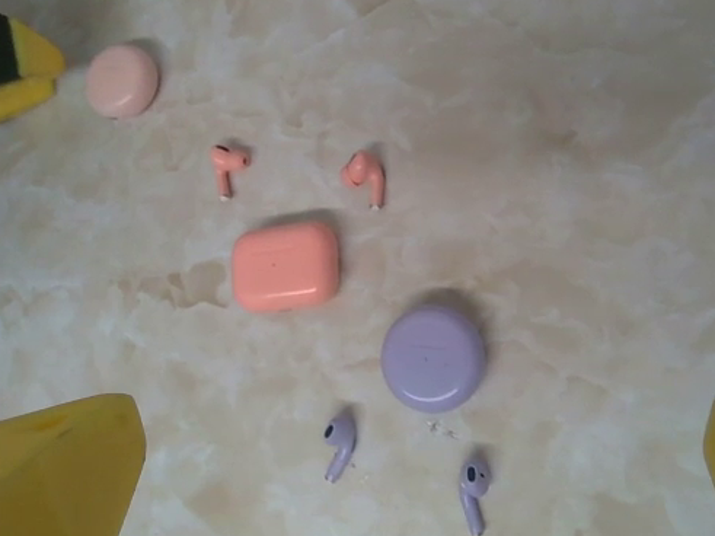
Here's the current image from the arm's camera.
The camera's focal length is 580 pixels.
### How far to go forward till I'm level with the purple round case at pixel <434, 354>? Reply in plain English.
Roughly 13.6 cm.

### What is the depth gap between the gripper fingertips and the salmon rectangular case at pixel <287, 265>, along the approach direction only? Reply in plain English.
18.2 cm.

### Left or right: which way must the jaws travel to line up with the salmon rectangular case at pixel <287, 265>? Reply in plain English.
Easy: left.

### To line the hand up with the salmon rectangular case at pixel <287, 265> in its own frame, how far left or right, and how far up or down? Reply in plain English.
Move the gripper 6.8 cm to the left and 8.2 cm down.

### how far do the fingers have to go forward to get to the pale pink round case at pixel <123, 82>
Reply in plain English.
About 28.7 cm, forward only.

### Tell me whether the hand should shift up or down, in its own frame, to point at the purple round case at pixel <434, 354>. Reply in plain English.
To aim directly at the purple round case at pixel <434, 354>, the end effector must shift, in its own frame, down.

